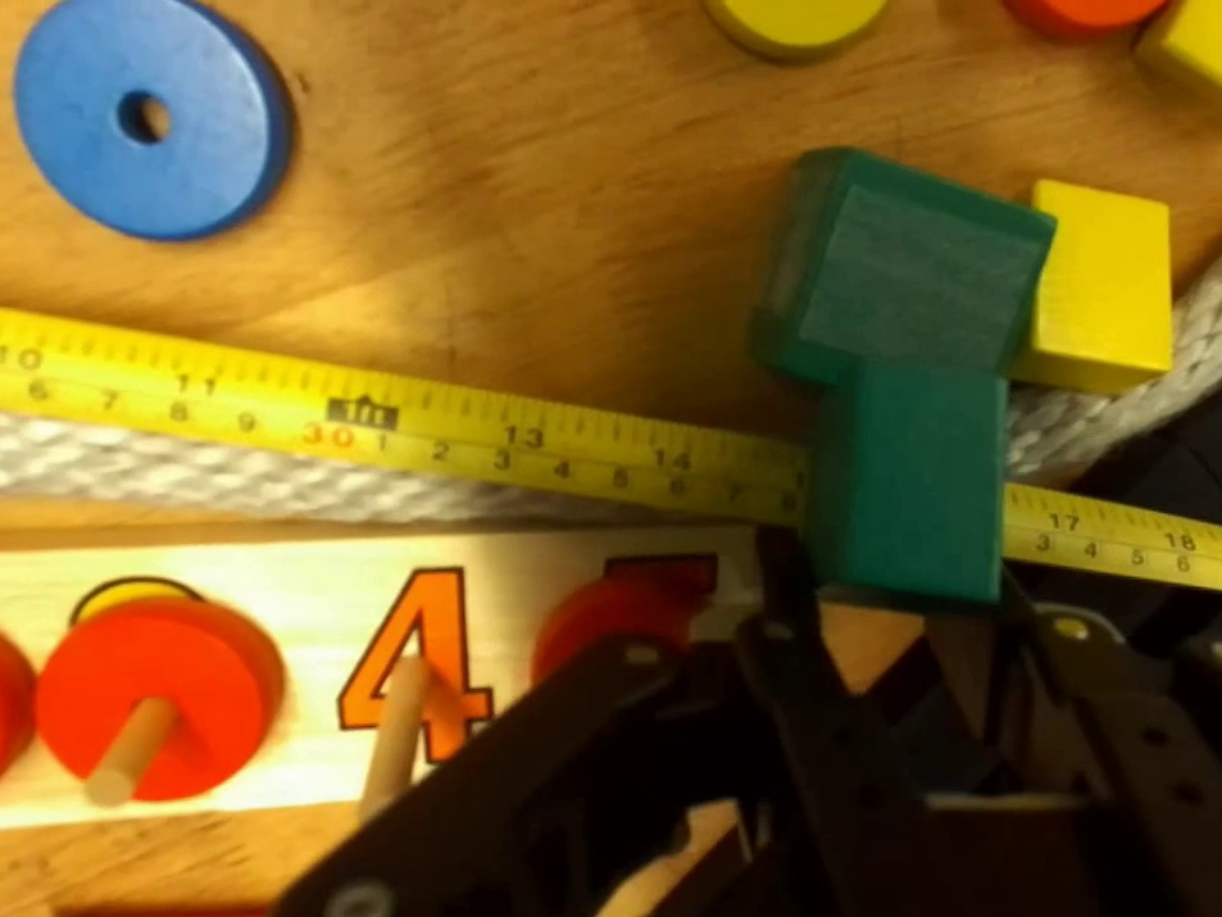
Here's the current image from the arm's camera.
Tell me how wide the dark green block at [904, 527] is. In millimeters, please. A rough figure will do. Say it as you would aloud. Answer: Twenty-nine millimetres
How far off is the dark green block at [904, 527] from whoever took this picture? In millimeters, please. A rough figure will do. Say it as you would aloud. Answer: One hundred thirty-three millimetres
Estimate, in the real 3D scene, the distance from the blue disc at [117, 55] to the dark green block at [904, 527]. In millimeters, please. A rough figure will do. Say it as you would aloud. Answer: One hundred thirty-seven millimetres
